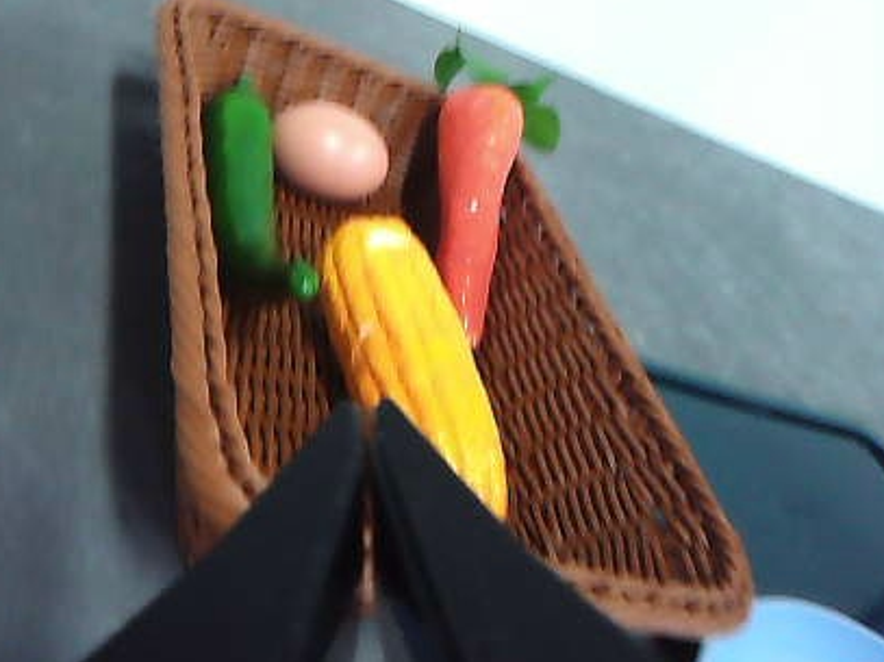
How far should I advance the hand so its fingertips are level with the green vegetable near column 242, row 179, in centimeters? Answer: 26.0
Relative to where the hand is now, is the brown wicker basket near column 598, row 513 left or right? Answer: right
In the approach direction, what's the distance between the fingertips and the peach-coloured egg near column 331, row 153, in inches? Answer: 12.5
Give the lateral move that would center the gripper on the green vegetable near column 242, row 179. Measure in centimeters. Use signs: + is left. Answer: 5.1
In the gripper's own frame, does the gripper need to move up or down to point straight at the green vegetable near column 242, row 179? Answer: down
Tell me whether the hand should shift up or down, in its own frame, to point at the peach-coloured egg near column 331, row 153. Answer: down
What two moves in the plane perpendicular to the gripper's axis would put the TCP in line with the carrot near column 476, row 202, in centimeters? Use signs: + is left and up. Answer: [-4.9, -9.3]
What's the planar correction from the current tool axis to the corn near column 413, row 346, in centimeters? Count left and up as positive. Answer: [-1.4, -9.6]
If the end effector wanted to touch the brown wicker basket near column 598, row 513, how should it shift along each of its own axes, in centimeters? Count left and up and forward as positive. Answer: [-8.1, -16.1, 18.6]
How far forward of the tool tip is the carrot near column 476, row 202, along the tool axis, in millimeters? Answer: 317
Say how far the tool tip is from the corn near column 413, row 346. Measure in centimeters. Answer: 21.3
